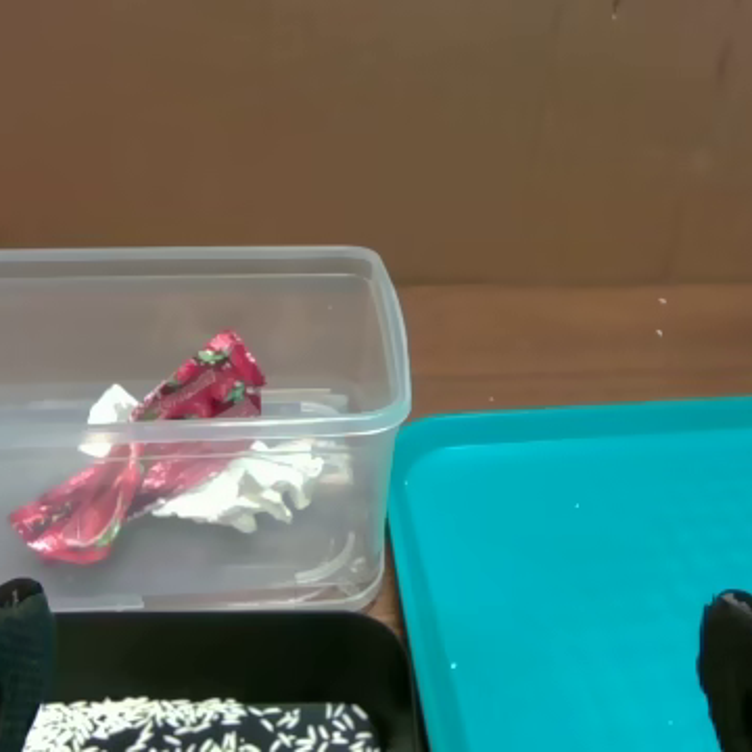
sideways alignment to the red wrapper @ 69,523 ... Left: 12.3 cm
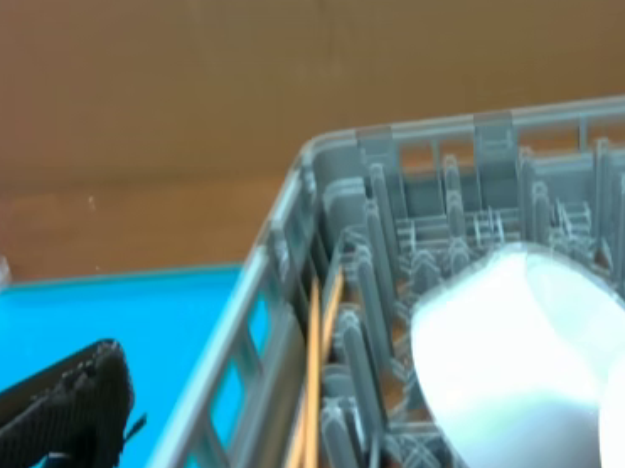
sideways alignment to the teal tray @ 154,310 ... Left: 18.8 cm
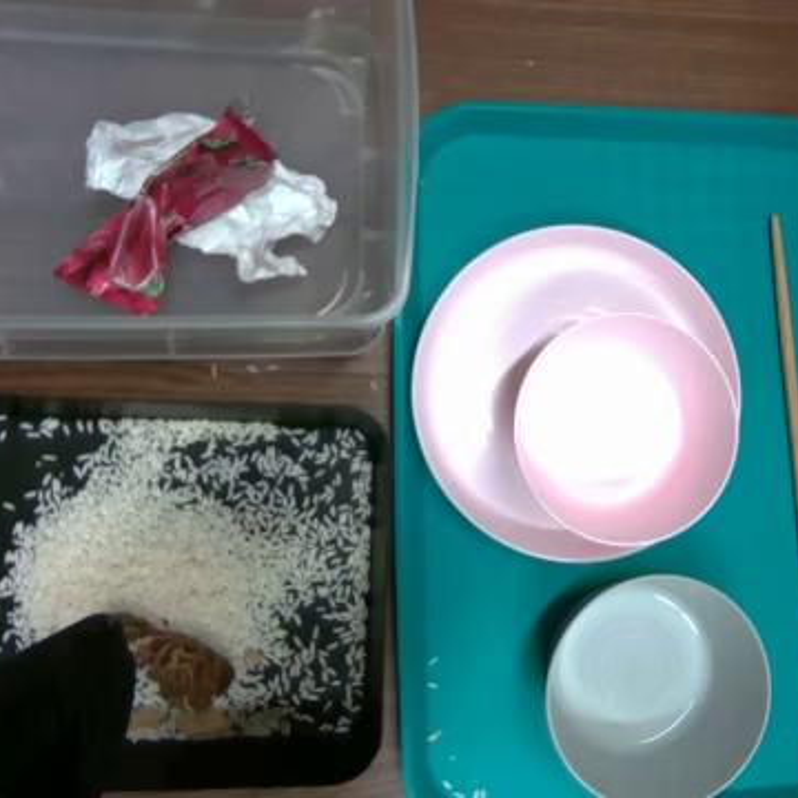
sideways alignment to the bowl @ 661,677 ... Right: 10.5 cm
